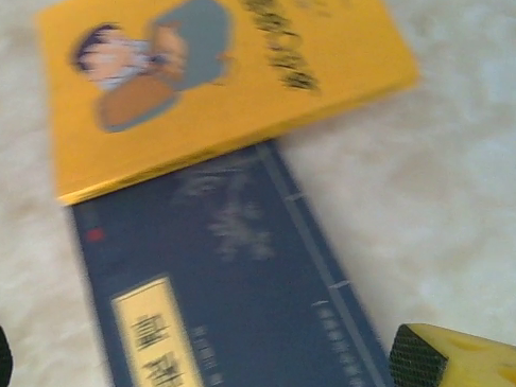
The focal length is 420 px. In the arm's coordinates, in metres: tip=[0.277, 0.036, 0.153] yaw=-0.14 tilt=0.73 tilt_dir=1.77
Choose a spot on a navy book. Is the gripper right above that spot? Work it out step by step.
Navy book: at (230, 321)
Going straight down, the gripper lands at: (268, 313)
Gap right in the image ≈ -0.019 m
Gap up in the image ≈ -0.004 m
Image right, in the arm's axes = (cos(yaw), sin(yaw)) = (cos(-0.14), sin(-0.14)) = (0.990, -0.140)
Image up, in the arm's axes = (-sin(yaw), cos(yaw)) = (0.140, 0.990)
Move = gap right × image right + gap up × image up = -0.019 × (0.990, -0.140) + (-0.004) × (0.140, 0.990) = (-0.019, -0.001) m
Target = tip + move = (0.277, 0.036) + (-0.019, -0.001) = (0.258, 0.035) m
Distance to move = √((-0.019)² + (-0.001)²) = 0.019 m
Lined up (within 0.02 m)? 0.019 < 0.02, so yes
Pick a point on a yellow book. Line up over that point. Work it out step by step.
Yellow book: at (220, 67)
Going straight down, the gripper lands at: (268, 313)
Gap right in the image ≈ -0.022 m
Gap up in the image ≈ 0.137 m
Image right, in the arm's axes = (cos(yaw), sin(yaw)) = (cos(-0.14), sin(-0.14)) = (0.990, -0.140)
Image up, in the arm's axes = (-sin(yaw), cos(yaw)) = (0.140, 0.990)
Move = gap right × image right + gap up × image up = -0.022 × (0.990, -0.140) + 0.137 × (0.140, 0.990) = (-0.003, 0.139) m
Target = tip + move = (0.277, 0.036) + (-0.003, 0.139) = (0.274, 0.175) m
Distance to move = √((-0.003)² + 0.139²) = 0.139 m
Already lined up (within 0.02 m)? 0.139 ≥ 0.02, so no
